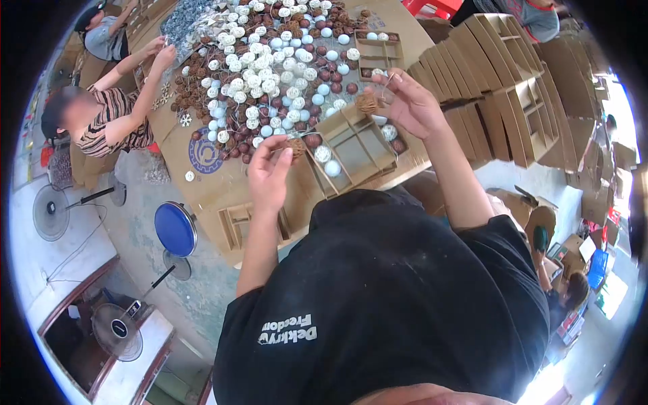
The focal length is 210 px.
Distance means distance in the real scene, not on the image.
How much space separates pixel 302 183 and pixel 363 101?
1.448 feet

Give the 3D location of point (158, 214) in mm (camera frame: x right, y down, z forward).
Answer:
(-947, -2, 870)

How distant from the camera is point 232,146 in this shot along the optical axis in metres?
0.648

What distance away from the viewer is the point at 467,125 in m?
0.444

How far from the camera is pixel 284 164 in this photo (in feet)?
1.063

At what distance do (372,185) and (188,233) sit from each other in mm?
909

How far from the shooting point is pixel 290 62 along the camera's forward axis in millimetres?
525

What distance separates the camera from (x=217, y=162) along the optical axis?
0.680 metres

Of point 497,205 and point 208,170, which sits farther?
point 497,205

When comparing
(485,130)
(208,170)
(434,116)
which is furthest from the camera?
(208,170)

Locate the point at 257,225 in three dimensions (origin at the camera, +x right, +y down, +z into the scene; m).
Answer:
(-0.127, 0.020, 0.352)

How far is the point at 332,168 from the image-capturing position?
0.479 metres

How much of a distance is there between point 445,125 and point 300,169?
1.638 ft

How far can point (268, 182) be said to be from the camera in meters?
0.326

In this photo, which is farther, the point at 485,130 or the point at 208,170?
the point at 208,170

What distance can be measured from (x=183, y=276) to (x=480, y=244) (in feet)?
7.404

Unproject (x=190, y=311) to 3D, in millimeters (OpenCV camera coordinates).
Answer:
(-1578, 1107, 1793)

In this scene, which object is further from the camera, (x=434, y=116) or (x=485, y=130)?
(x=485, y=130)

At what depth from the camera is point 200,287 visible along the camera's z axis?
1.702m

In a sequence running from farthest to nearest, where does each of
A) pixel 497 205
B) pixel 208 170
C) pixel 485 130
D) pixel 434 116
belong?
pixel 497 205 > pixel 208 170 > pixel 485 130 > pixel 434 116

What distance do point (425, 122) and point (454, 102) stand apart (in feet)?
0.977

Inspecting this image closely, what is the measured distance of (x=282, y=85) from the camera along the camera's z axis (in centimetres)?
55.9

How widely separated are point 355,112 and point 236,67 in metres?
0.398
